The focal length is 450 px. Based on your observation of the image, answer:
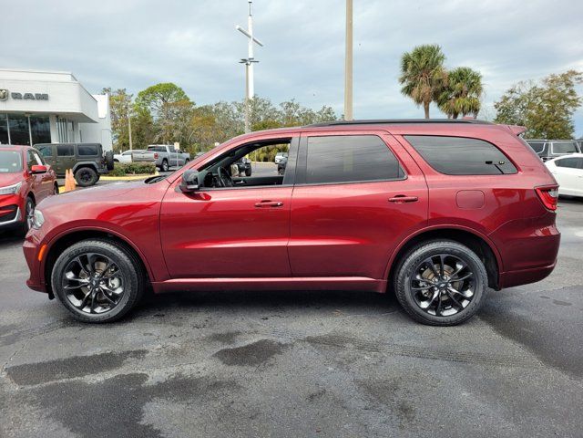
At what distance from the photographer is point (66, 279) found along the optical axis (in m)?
4.04

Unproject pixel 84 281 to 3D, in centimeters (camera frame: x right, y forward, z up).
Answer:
(-187, 405, -56)

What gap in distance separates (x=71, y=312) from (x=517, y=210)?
4.04 meters

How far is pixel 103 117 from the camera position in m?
46.0

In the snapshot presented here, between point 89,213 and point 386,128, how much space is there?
9.04 ft

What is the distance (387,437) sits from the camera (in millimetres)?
2453

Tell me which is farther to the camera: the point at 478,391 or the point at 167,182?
the point at 167,182

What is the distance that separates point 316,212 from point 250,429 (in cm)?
187

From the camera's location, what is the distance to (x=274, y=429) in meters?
2.54

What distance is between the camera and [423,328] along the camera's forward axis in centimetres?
397

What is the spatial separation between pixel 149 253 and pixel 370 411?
2.30m

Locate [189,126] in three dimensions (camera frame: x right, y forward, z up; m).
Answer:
(-16.41, 72.62, 14.94)

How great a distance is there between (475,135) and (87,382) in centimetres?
368

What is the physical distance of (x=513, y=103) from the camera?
122 ft

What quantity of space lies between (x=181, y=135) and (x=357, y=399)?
73771 mm

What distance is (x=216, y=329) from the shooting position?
395 cm

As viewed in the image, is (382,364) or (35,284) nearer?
(382,364)

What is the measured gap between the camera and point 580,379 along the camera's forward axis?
3.07 meters

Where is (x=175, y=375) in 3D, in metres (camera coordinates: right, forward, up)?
(-0.82, 3.16, -1.10)

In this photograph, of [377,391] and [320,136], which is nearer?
[377,391]

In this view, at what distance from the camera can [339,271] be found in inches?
157
